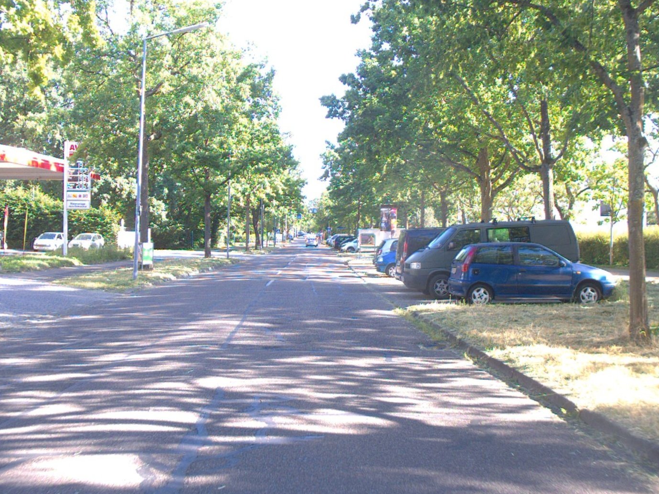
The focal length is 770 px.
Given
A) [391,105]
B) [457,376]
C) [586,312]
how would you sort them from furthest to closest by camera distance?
[391,105]
[586,312]
[457,376]

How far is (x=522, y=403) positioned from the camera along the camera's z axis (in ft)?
25.1

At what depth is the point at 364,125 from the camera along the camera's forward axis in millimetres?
40946

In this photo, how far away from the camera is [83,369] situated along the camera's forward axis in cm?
957

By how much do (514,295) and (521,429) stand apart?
36.5 ft

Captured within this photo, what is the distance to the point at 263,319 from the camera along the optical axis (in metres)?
14.9

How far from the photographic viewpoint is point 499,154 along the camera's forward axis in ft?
138

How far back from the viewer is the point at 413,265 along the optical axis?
20.7 meters

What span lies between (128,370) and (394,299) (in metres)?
11.7

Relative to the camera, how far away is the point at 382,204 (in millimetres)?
76516

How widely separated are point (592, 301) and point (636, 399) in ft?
33.8

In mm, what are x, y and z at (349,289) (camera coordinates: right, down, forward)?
(626, 1272, 24438)

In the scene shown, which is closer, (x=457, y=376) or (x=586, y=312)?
(x=457, y=376)

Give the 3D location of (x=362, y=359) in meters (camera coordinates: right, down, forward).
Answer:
(0.43, 1.41, 10.18)

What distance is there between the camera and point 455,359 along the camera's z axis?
1054cm

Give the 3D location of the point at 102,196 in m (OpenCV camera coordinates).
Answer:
(-20.91, -4.39, 70.48)

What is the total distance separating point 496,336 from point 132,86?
21.7 meters

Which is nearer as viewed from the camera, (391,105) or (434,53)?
(434,53)

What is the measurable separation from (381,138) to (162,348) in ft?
114

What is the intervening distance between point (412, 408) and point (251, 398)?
5.12 ft

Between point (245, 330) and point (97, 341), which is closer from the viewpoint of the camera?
point (97, 341)

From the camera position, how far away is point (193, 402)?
7.20 metres

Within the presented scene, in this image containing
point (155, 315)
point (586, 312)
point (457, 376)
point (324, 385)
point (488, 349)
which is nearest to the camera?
point (324, 385)
